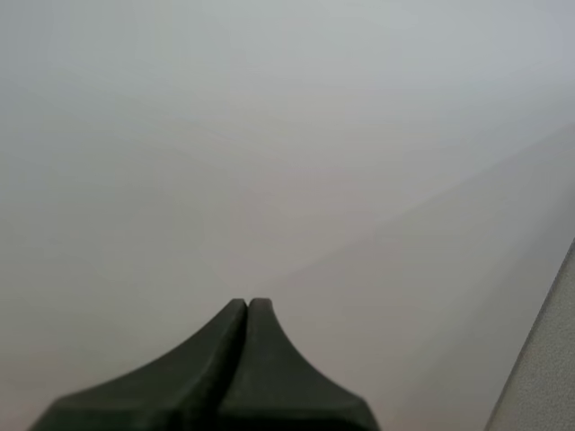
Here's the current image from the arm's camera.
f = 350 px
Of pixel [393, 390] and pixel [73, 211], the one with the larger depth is pixel [393, 390].
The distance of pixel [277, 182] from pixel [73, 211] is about 0.23 m.
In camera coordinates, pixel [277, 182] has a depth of 0.38 m.
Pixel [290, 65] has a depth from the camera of 0.33 m.
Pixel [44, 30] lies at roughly 0.31 m from the camera.
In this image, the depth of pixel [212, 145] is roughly 0.36 m.
